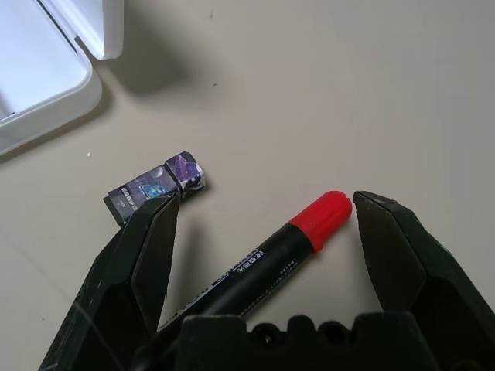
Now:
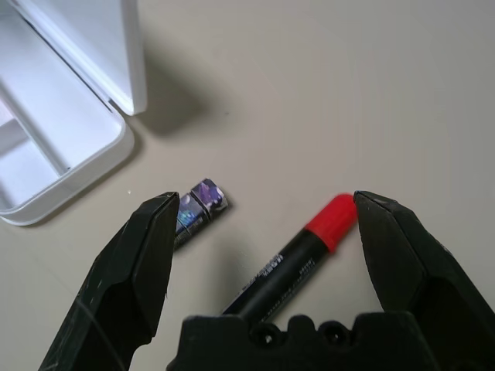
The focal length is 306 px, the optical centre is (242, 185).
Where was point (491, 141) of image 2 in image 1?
[482, 159]
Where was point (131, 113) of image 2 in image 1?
[100, 57]
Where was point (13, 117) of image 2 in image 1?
out of view
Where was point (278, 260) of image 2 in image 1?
[257, 256]
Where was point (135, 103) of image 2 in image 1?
[107, 46]
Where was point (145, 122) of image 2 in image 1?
[117, 74]
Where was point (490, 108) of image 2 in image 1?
[485, 125]
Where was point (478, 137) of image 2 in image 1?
[471, 153]
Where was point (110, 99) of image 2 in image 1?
[76, 36]
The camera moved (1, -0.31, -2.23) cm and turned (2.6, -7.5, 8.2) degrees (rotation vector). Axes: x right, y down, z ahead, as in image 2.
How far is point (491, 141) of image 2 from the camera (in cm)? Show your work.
Same point in image 1: (482, 159)
Lens distortion: small
Without the rotation = (482, 159) rotated by (-2.6, 7.5, -8.2) degrees = (546, 130)
Shift in x = 546 - 491 = 55 px
Pixels from centre = 546 - 242 = 304 px
Depth = (focal length · move right - pixels from centre · move ahead) / shift = (306 · 1 - 304 · (-2.23)) / 55 = (306 - (-677.92)) / 55 = 983.92 / 55 = 17.9 cm
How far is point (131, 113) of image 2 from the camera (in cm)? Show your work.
Same point in image 1: (100, 57)
Lens distortion: small
Without the rotation = (100, 57) rotated by (-2.6, 7.5, -8.2) degrees = (133, 96)
Shift in y = 96 - 113 = -17 px
Pixels from centre = 96 - 185 = -89 px
Depth = (focal length · move down - pixels from centre · move ahead) / shift = (306 · (-0.31) - (-89) · (-2.23)) / (-17) = (-94.86 - 198.47) / (-17) = -293.33 / (-17) = 17.3 cm
